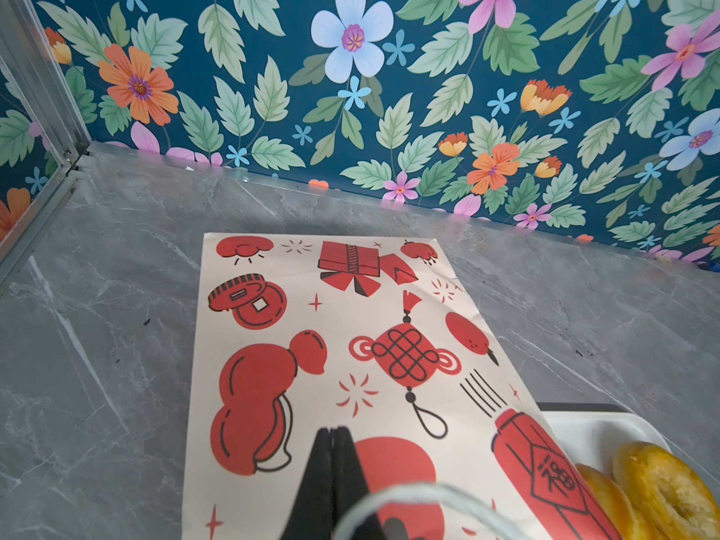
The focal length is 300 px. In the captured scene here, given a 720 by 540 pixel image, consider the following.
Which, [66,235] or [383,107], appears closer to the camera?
[66,235]

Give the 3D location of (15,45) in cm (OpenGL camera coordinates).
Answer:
(-37.2, 22.8, -29.6)

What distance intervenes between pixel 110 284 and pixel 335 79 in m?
0.332

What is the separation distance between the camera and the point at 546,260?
50.8 centimetres

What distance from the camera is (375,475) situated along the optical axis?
0.453ft

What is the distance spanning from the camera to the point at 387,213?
466 millimetres

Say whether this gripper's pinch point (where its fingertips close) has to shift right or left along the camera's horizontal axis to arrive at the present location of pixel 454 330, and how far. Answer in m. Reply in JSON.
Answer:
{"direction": "right", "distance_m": 0.079}

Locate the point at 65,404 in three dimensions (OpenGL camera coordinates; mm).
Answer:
(-244, -105, -227)

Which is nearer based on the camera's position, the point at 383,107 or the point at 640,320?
the point at 383,107

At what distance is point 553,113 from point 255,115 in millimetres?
393

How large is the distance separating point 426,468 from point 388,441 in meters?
0.021

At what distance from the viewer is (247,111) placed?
1.267ft

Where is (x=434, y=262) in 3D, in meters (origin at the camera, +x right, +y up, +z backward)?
(0.072, 0.006, -0.303)

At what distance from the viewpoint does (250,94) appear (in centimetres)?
37.2

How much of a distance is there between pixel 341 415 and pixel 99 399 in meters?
0.226

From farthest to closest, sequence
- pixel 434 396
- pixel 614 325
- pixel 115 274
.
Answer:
pixel 614 325, pixel 115 274, pixel 434 396

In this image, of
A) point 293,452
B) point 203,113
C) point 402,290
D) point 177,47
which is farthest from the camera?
point 203,113

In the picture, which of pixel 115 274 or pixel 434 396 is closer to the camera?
pixel 434 396

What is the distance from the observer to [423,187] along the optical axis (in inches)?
19.47

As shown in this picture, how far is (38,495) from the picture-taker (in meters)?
0.196

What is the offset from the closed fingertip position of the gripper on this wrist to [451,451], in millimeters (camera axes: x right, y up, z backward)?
(54, -33, -61)

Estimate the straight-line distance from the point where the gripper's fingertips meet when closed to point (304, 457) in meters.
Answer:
0.067

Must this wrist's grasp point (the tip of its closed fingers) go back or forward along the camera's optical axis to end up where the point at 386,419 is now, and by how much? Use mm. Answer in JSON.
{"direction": "forward", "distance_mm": 69}

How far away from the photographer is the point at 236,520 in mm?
124

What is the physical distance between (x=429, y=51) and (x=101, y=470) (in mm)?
490

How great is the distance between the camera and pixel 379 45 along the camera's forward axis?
345 millimetres

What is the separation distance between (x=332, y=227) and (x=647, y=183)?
0.504 m
